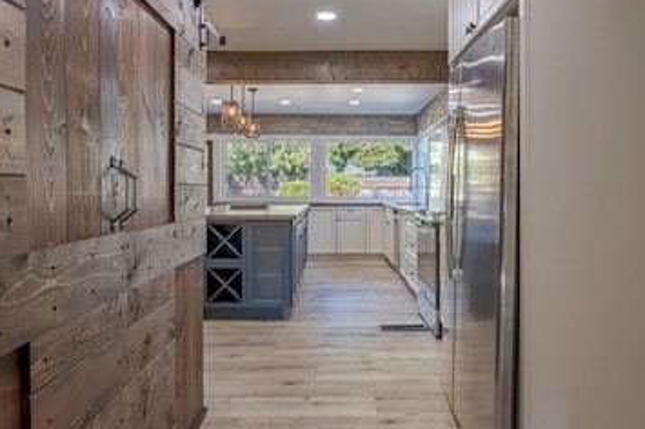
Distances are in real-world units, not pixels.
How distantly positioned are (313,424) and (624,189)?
1.79 metres

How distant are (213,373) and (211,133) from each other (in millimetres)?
5816

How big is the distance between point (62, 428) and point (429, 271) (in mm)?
3404

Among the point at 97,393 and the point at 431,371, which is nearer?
the point at 97,393

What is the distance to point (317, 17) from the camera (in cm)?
405

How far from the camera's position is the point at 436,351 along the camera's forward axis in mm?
3818

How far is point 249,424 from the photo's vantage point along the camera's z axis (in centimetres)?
272

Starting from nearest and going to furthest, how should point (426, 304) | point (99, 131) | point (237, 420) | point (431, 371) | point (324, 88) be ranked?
point (99, 131) → point (237, 420) → point (431, 371) → point (426, 304) → point (324, 88)

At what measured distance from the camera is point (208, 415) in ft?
9.24

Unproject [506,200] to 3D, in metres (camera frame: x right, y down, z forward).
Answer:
(0.68, -0.05, 1.96)

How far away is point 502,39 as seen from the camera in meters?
1.97

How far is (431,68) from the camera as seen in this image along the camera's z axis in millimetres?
5120

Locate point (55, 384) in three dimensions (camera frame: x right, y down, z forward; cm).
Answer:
(-64, 41, 132)

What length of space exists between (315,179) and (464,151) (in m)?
6.48

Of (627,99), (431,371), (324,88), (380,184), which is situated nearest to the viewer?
(627,99)

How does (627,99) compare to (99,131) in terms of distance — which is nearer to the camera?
(99,131)

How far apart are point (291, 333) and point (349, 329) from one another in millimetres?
481

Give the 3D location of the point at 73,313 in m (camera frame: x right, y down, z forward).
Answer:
(-0.63, 0.25, 1.38)

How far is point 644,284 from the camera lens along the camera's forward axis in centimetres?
191

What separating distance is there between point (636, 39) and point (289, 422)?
89.6 inches

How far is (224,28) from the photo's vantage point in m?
4.28

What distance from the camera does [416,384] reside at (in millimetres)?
3217

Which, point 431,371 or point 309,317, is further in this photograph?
point 309,317
